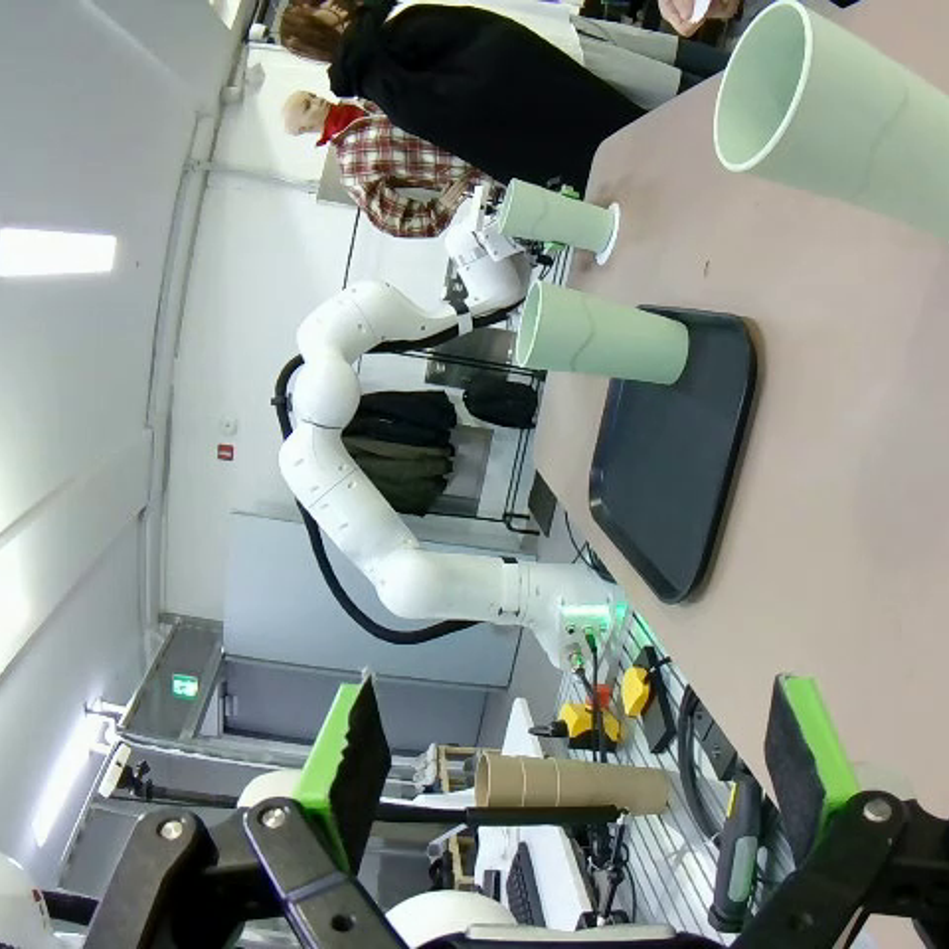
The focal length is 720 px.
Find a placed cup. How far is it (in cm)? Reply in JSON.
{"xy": [574, 331], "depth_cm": 65.0}
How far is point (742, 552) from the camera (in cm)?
55.2
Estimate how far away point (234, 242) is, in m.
3.94
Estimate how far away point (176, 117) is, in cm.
321.7
